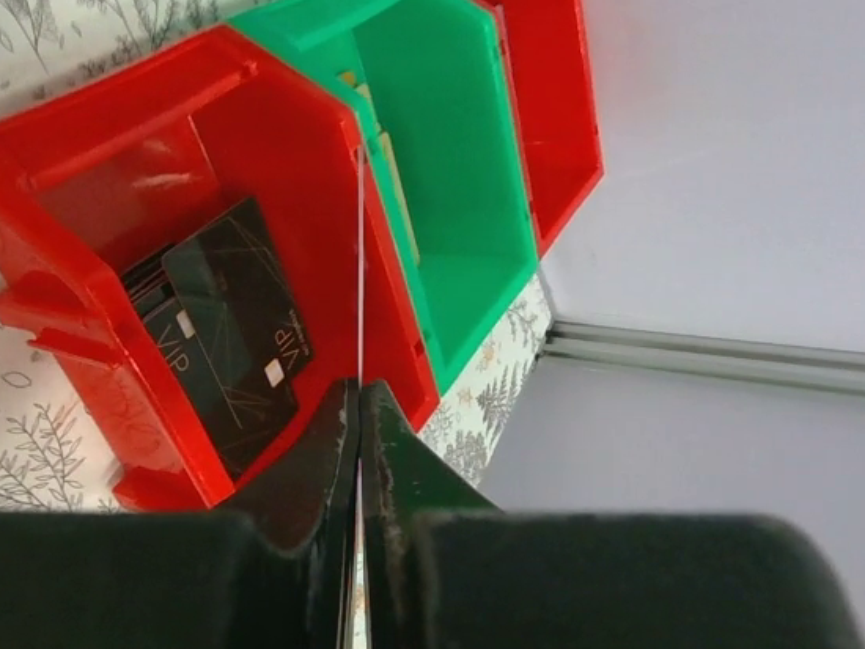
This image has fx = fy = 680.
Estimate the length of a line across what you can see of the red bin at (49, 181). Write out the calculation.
Actual size ≈ 13.0 cm
Edges: (33, 345), (379, 199)
Size in pixels = √((379 − 33)² + (345 − 199)²) = 376 px
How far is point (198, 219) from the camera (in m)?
0.288
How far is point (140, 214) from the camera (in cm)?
26.7
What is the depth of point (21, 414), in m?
0.239
